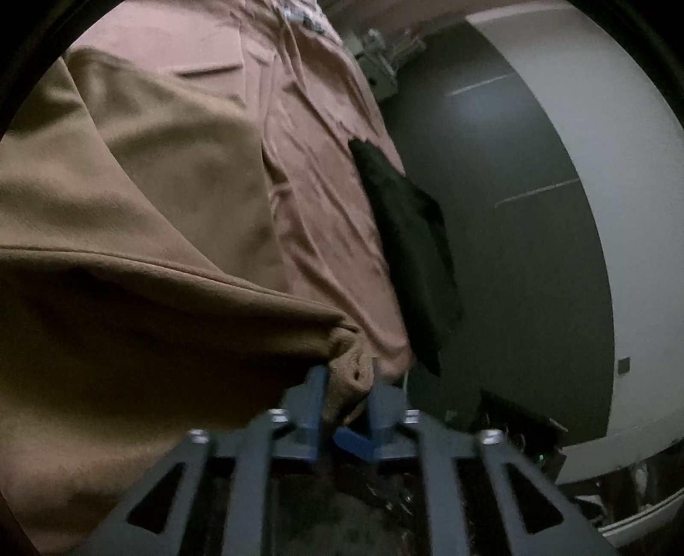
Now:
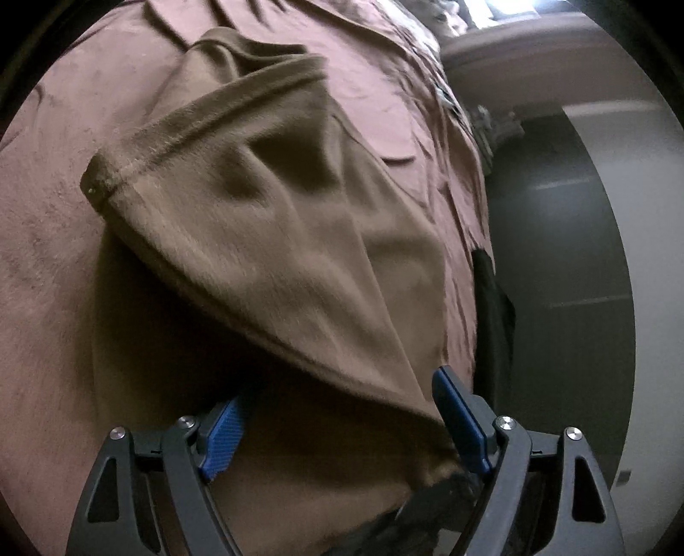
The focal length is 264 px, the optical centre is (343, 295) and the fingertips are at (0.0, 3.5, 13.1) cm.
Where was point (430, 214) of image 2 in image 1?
[243, 104]
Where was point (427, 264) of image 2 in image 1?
[225, 145]
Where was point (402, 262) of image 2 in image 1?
[181, 149]
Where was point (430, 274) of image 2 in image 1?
[230, 153]
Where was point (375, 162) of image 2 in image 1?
[149, 77]
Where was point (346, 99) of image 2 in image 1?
[144, 45]
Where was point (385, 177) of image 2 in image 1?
[160, 85]
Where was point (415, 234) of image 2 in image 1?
[202, 120]
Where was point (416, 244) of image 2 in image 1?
[204, 129]
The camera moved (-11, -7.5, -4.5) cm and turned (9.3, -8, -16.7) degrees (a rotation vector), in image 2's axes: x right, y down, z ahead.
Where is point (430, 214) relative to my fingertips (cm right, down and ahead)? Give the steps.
In image 1: (243, 104)
Lens distortion: too large to triangulate
Depth ≈ 28.1 cm
Right of the camera ≈ 9.9 cm
Down from the camera ≈ -9.2 cm
From the fingertips = (right, down, depth) - fingertips = (9.9, -9.2, 28.1) - (0.0, 3.5, 13.1) = (9.9, -12.7, 15.0) cm
Between the fingers? no
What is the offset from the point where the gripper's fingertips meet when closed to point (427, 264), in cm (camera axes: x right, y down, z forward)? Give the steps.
In image 1: (225, 145)
Lens distortion: too large to triangulate
Depth ≈ 23.7 cm
Right of the camera ≈ 7.8 cm
Down from the camera ≈ -2.8 cm
From the fingertips = (right, down, depth) - fingertips = (7.8, -2.8, 23.7) - (0.0, 3.5, 13.1) = (7.8, -6.3, 10.6) cm
Between the fingers? no
